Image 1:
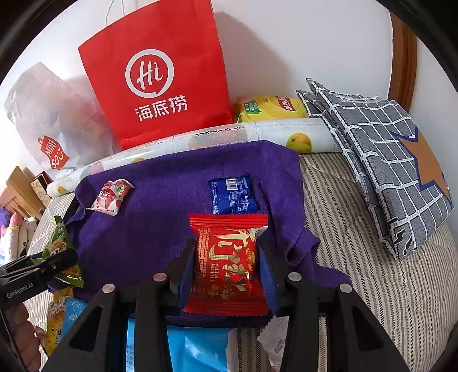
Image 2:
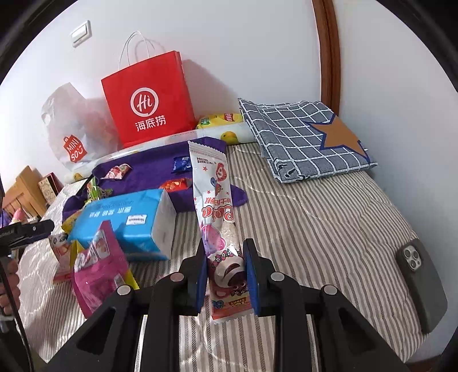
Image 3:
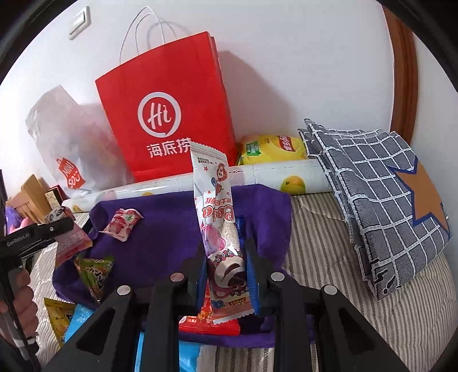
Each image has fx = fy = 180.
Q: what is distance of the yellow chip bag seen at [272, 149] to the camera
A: Around 0.321 meters.
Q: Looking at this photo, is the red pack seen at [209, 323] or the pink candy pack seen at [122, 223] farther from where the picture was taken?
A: The pink candy pack.
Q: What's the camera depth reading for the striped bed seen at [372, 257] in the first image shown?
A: Around 0.133 meters.
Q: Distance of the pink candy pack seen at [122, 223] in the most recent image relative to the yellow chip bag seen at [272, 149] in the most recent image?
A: Around 0.305 meters.
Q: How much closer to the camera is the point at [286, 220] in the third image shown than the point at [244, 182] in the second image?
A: 0.092 meters.
